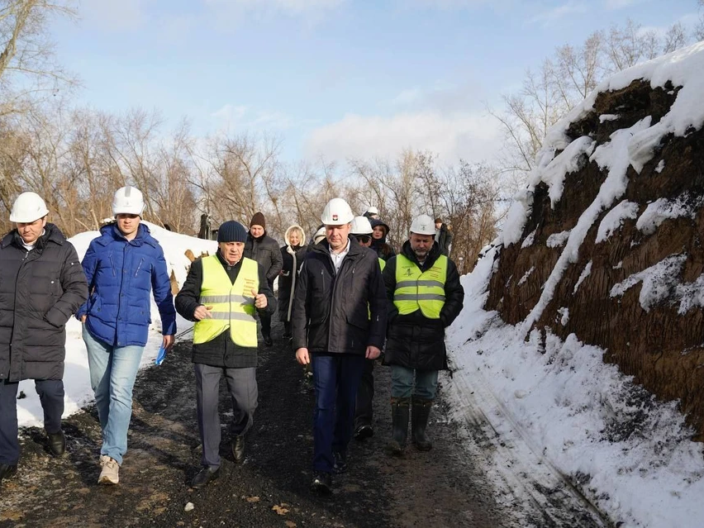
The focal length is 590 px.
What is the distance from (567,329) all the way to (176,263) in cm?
1672

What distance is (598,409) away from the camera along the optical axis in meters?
5.03

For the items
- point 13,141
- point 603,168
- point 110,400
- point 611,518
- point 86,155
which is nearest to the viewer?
point 611,518

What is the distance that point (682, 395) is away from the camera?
4.26 meters

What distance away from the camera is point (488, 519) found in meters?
3.91

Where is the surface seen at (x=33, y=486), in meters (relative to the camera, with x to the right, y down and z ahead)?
(-2.33, 1.63, 4.25)

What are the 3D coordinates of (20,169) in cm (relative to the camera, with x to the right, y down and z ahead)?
(-1826, -519, 3193)

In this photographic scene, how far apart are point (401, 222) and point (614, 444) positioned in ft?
95.0

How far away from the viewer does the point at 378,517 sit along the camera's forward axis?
12.9 ft

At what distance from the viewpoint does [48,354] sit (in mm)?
4686

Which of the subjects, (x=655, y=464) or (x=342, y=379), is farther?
(x=342, y=379)

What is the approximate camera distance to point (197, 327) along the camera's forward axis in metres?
4.69

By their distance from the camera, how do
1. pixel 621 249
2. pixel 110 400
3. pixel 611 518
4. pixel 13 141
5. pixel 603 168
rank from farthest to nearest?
pixel 13 141 > pixel 603 168 > pixel 621 249 > pixel 110 400 > pixel 611 518

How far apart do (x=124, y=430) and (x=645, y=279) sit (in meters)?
4.54

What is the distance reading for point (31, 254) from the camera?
4.65m

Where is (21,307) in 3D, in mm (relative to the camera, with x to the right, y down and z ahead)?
(-2604, 344, 4565)

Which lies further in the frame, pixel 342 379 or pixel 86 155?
pixel 86 155

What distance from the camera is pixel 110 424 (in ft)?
14.8

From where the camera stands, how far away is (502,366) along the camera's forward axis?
7.38 metres

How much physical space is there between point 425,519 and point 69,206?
32.2 m

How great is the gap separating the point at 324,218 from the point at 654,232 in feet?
10.1

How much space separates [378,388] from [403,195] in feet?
97.9

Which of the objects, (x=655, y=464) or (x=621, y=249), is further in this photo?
(x=621, y=249)
